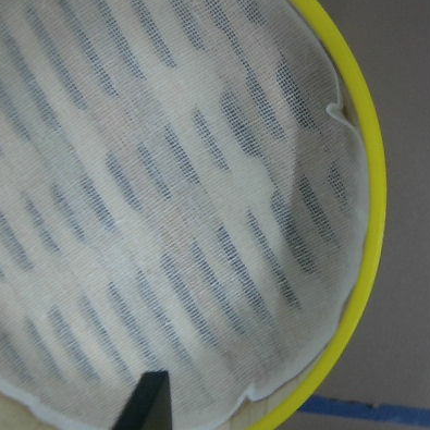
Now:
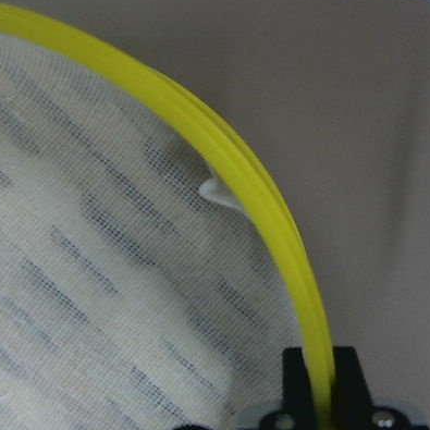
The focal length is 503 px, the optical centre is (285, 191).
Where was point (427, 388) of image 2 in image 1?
out of view
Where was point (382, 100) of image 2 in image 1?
[420, 34]
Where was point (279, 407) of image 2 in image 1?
on the gripper
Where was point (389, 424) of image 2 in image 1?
on the gripper
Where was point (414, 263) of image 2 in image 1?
out of view
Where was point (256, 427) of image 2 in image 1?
on the gripper
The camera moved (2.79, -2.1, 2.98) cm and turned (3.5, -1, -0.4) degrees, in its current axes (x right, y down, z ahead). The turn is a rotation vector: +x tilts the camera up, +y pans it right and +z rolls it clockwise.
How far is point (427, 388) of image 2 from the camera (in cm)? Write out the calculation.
In image 1: out of view, so can't triangulate
Depth ~ 22.0 cm
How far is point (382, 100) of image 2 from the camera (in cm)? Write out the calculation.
In image 1: (420, 34)
Lens distortion: small
Without the rotation = (420, 34) rotated by (-3.5, 1, 0.4) degrees = (428, 67)
Parallax in x = 428 - 382 = 46 px
Pixels from centre = 428 - 285 = 143 px
Depth = (focal length * move right - pixels from centre * move ahead) / parallax = (503 * 2.79 - 143 * 2.98) / 46 = (1403.37 - 426.14) / 46 = 977.23 / 46 = 21.2 cm
